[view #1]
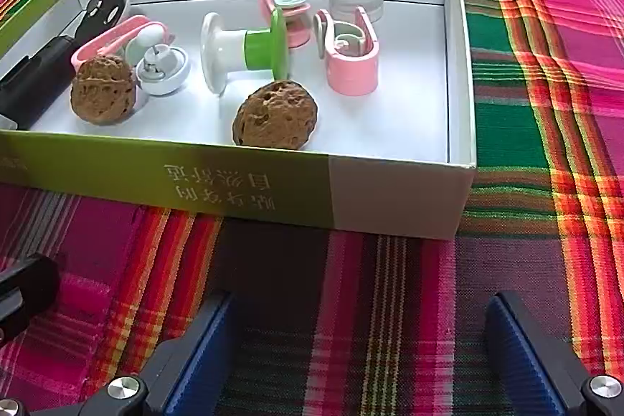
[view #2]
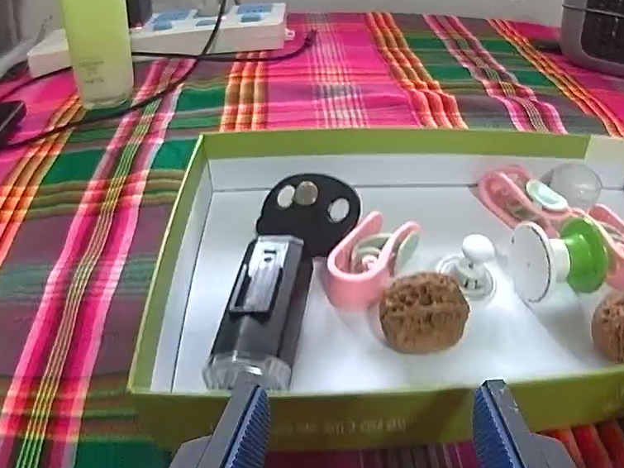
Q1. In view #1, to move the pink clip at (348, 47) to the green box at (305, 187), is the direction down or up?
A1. down

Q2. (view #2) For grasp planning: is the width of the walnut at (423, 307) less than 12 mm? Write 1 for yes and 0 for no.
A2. 0

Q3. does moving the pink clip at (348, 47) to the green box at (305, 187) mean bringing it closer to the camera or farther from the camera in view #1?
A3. closer

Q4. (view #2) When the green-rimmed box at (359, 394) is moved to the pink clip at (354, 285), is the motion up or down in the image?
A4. up

